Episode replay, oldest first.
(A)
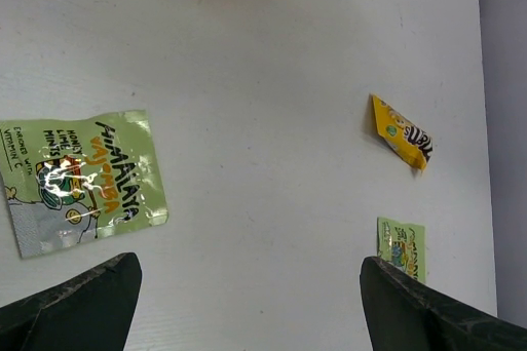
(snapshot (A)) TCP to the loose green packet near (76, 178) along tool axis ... 114 millimeters
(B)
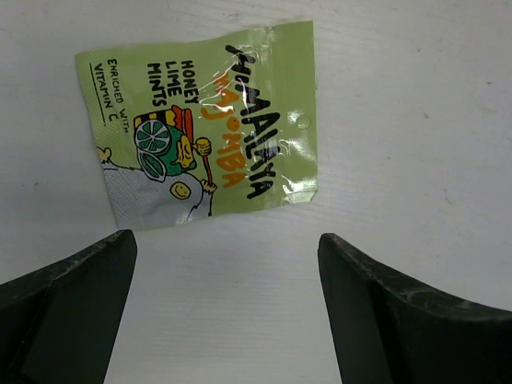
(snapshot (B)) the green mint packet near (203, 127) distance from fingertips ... 56 millimeters
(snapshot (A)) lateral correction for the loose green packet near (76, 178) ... left
